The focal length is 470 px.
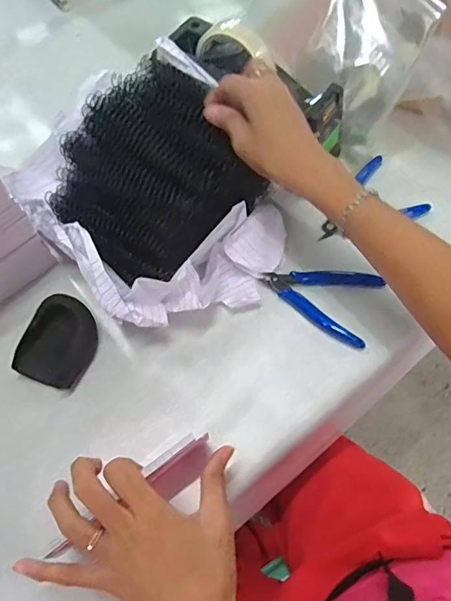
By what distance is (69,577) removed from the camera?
298 mm

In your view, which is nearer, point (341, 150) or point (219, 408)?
point (219, 408)

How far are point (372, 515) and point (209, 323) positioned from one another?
26.3cm

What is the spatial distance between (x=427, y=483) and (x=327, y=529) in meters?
0.724

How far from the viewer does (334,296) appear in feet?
1.556

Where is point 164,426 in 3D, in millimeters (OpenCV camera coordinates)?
(-55, 115, 411)

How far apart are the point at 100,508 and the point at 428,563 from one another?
334 mm

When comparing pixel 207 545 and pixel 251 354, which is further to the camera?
pixel 251 354

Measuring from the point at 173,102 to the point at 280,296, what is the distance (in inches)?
8.49

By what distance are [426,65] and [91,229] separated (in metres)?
0.363

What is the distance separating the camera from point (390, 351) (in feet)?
1.456

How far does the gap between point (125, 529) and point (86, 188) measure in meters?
0.320

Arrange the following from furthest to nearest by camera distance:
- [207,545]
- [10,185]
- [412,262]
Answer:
[10,185] → [412,262] → [207,545]

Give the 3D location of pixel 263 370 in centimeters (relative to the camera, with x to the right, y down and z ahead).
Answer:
(3.6, 6.9, 43.7)

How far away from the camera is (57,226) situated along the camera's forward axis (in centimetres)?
48.1

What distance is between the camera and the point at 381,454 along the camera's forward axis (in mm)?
1112

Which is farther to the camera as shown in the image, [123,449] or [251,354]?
[251,354]

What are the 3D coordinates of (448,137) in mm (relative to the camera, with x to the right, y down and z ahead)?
(247, -175, 547)

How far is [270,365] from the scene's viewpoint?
1.444 feet

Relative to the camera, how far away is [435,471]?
107.6 centimetres

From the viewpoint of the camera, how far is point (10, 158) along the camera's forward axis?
589 millimetres

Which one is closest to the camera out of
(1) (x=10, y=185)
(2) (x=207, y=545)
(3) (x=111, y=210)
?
(2) (x=207, y=545)

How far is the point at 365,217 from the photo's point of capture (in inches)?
14.75
